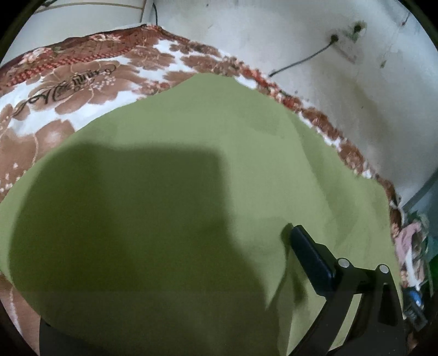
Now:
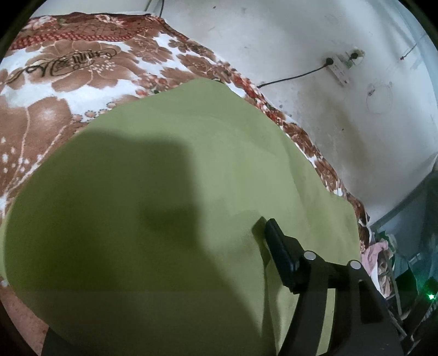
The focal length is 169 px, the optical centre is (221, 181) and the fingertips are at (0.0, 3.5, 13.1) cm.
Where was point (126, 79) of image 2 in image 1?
[126, 90]
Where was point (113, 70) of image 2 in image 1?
[113, 84]
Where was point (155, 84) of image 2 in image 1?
[157, 90]
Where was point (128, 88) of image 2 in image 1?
[129, 98]
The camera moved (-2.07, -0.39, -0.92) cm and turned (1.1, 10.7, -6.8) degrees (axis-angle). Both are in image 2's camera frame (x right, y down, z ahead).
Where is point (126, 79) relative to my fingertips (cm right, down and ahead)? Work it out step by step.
In image 1: (126, 90)
Lens distortion: too large to triangulate
Estimated depth ≈ 17.0 cm
Right of the camera ≈ -13.0 cm
Down from the camera ≈ -13.9 cm
From the fingertips = (right, down, depth) - fingertips = (-13.0, -13.9, 17.0) - (0.0, 3.5, 13.1) = (-13.0, -17.4, 3.9) cm
Between the fingers? no
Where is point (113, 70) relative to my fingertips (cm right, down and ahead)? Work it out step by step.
In image 1: (113, 84)
Lens distortion: too large to triangulate
Estimated depth ≈ 16.0 cm
Right of the camera ≈ -15.2 cm
Down from the camera ≈ -15.5 cm
From the fingertips = (right, down, depth) - fingertips = (-15.2, -15.5, 16.0) - (0.0, 3.5, 13.1) = (-15.2, -19.0, 2.9) cm
Between the fingers? no
